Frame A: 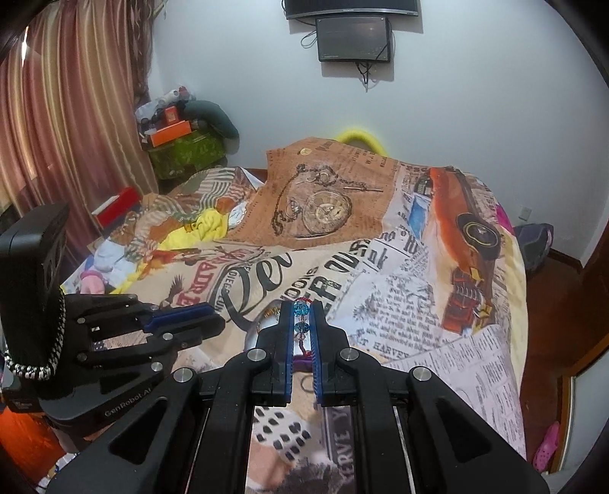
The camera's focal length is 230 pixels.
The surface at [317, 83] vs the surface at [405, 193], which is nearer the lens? surface at [405, 193]
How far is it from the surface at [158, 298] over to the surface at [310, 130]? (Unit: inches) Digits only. 54
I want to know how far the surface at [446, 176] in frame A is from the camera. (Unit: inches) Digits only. 24
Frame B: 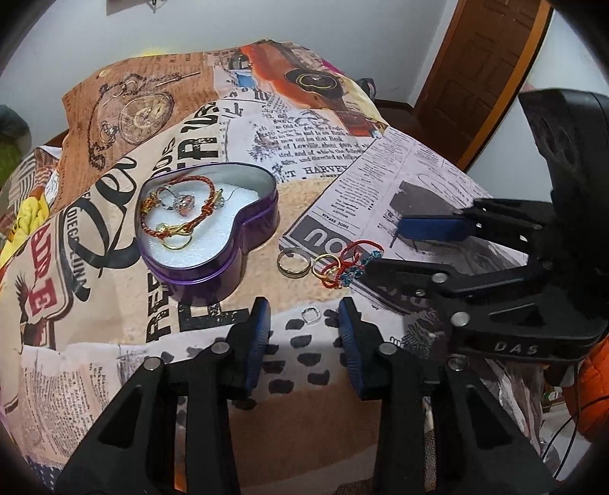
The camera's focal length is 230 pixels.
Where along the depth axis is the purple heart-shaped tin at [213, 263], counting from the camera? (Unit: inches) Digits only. 4
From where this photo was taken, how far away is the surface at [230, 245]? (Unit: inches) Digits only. 4
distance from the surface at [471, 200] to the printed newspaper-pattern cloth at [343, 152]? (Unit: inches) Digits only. 6
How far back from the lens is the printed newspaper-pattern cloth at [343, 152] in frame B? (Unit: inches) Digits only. 9
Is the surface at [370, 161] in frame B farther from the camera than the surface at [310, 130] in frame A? No.
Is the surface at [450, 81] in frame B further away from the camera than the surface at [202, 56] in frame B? Yes.
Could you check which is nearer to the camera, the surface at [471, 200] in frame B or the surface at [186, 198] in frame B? surface at [186, 198] in frame B
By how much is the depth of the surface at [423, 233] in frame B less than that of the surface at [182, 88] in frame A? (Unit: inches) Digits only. 44
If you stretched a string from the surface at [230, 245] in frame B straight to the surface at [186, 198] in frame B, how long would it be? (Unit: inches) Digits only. 2
